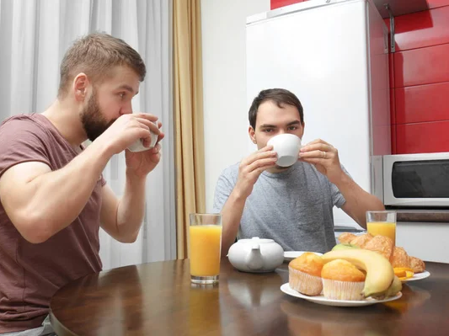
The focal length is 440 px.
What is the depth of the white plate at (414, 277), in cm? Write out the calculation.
Edge pixels: (401, 280), (430, 273)
Actual span ≈ 6.1 cm
Apparent span = √((430 - 401)² + (280 - 273)²) = 30 px
Distance = focal length · actual span / apparent span = 440 · 6.1 / 30 = 89.5 cm
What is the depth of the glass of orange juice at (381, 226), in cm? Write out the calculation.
Edge pixels: (394, 210), (394, 245)
Actual span ≈ 8.6 cm
Apparent span = 245 - 210 = 35 px
Distance = focal length · actual span / apparent span = 440 · 8.6 / 35 = 108.1 cm
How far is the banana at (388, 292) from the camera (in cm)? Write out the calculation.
Edge pixels: (374, 298), (398, 277)
Actual span ≈ 5.1 cm
Apparent span = √((398 - 374)² + (298 - 277)²) = 32 px
Distance = focal length · actual span / apparent span = 440 · 5.1 / 32 = 70.1 cm
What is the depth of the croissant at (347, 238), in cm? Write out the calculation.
Edge pixels: (337, 237), (355, 237)
Actual span ≈ 4.0 cm
Apparent span = 355 - 337 = 18 px
Distance = focal length · actual span / apparent span = 440 · 4.0 / 18 = 97.8 cm
